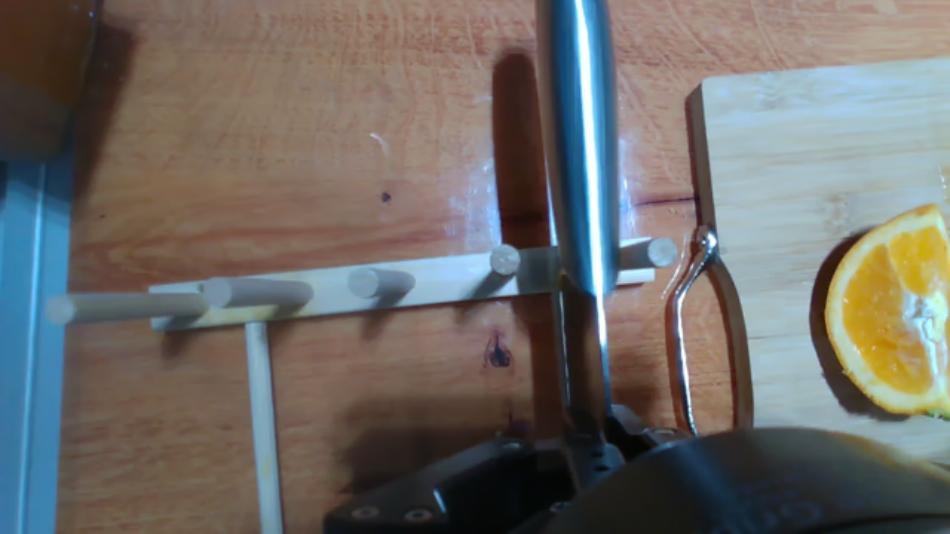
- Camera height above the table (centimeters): 29.9
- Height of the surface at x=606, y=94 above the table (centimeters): 8.4
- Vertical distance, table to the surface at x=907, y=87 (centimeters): 1.6
